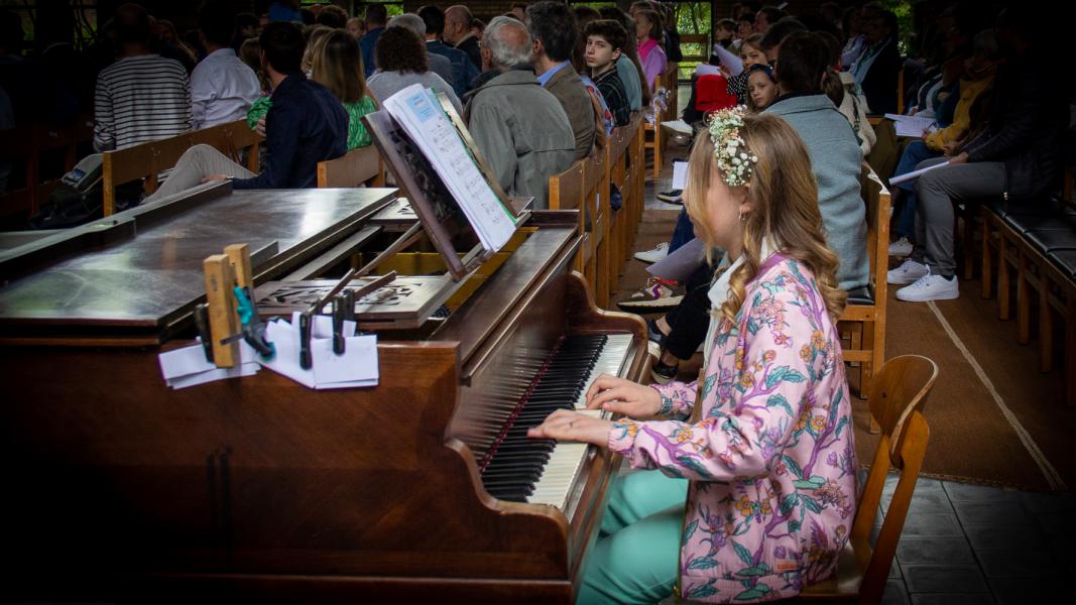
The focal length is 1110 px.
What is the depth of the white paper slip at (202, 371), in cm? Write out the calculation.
Edge pixels: (161, 374), (258, 355)
Real size ≈ 15.5 cm
Size in the image = √((258 - 161)² + (374 - 355)²) = 99 px
Depth = focal length × real size / size in the image = 1110 × 15.5 / 99 = 173.8 cm
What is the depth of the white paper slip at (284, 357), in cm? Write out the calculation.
Edge pixels: (268, 321), (315, 387)
Real size ≈ 12.7 cm
Size in the image = √((315 - 268)² + (387 - 321)²) = 81 px
Depth = focal length × real size / size in the image = 1110 × 12.7 / 81 = 174.0 cm
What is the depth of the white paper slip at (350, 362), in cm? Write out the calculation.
Edge pixels: (312, 362), (378, 362)
Real size ≈ 10.4 cm
Size in the image = 378 - 312 = 66 px
Depth = focal length × real size / size in the image = 1110 × 10.4 / 66 = 174.9 cm
